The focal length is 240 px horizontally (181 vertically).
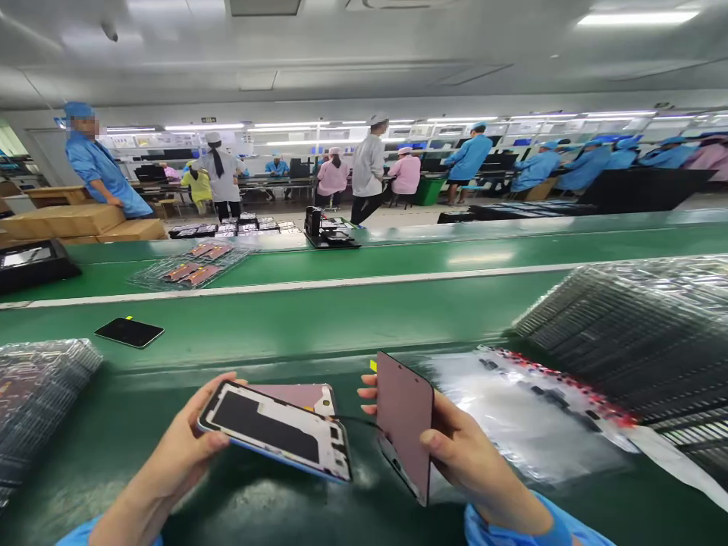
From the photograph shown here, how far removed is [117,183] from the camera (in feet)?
4.866

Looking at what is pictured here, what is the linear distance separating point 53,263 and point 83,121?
6.306 ft

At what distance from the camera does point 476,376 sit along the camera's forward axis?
510 mm

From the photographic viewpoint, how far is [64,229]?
1122 millimetres

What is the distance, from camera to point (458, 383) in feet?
1.627

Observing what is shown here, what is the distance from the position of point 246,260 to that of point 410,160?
4.245 meters

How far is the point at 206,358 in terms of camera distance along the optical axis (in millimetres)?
410

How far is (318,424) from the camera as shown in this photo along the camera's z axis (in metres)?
0.271

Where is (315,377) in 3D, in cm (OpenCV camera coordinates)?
(-8.6, 25.5, 43.3)

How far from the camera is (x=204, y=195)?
10.725 feet

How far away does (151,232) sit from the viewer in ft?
5.014

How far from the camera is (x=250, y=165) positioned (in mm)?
4047

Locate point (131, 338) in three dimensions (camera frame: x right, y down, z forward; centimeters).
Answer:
(-51.7, 20.5, 40.5)

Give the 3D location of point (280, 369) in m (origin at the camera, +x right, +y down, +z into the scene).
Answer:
(-0.150, 0.242, 0.425)
